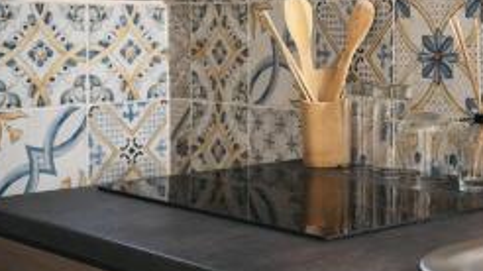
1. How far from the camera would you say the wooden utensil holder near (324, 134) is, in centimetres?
226.8 cm
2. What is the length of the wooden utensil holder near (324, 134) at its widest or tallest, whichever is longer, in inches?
4.0 in
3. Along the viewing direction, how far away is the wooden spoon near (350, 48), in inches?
89.2 in
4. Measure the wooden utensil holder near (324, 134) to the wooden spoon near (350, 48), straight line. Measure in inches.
5.6 in
